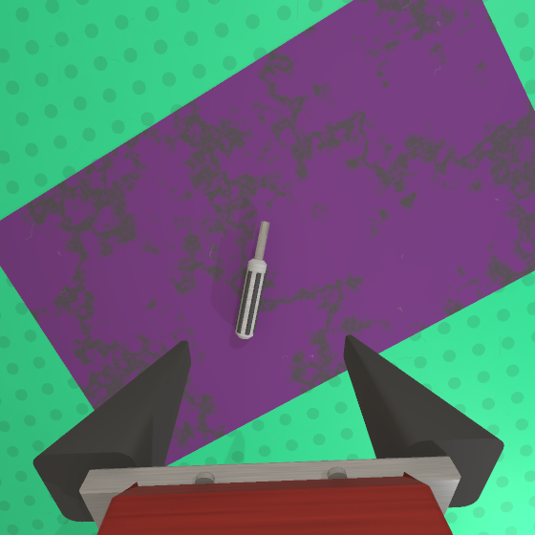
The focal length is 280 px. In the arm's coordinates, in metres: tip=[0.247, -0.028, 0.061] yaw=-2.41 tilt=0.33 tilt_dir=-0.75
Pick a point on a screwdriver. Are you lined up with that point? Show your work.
Screwdriver: at (252, 288)
Going straight down, the gripper lands at: (269, 300)
Error right in the image: about -0.013 m
Error up in the image: about 0.013 m
Image right, in the arm's axes = (cos(yaw), sin(yaw)) = (cos(-2.41), sin(-2.41)) = (-0.744, -0.668)
Image up, in the arm's axes = (-sin(yaw), cos(yaw)) = (0.668, -0.744)
Move = error right * image right + error up * image up = -0.013 * (-0.744, -0.668) + 0.013 * (0.668, -0.744) = (0.018, -0.001) m
Goal = tip + move = (0.247, -0.028) + (0.018, -0.001) = (0.265, -0.029) m
Distance to move = sqrt(0.018^2 + (-0.001)^2) = 0.018 m
Lined up (within 0.02 m)? 0.018 < 0.02, so yes
